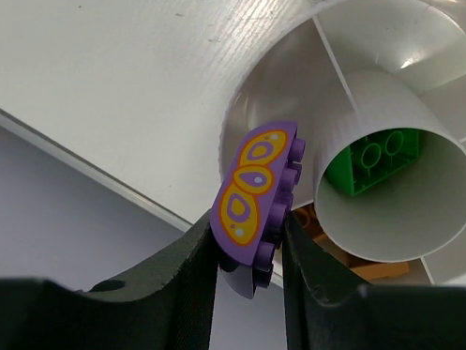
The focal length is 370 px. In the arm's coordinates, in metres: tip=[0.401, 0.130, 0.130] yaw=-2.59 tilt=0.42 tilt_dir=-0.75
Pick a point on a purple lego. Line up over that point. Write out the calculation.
Purple lego: pixel (251, 208)
Where the gripper would land: (251, 216)
Offset right in the picture ~ 0.004 m
Offset up in the picture ~ 0.016 m
Picture right, in the arm's axes = (cos(yaw), sin(yaw)) = (cos(-2.59), sin(-2.59)) = (-0.852, -0.524)
Picture up, in the arm's axes = (-sin(yaw), cos(yaw)) = (0.524, -0.852)
Move = offset right * picture right + offset up * picture up = 0.004 * (-0.852, -0.524) + 0.016 * (0.524, -0.852) = (0.005, -0.016) m
Goal = tip + move = (0.401, 0.130) + (0.005, -0.016) = (0.406, 0.114) m
Distance to move = sqrt(0.005**2 + (-0.016)**2) = 0.017 m
Lined up already (within 0.02 m)? 0.017 < 0.02, so yes
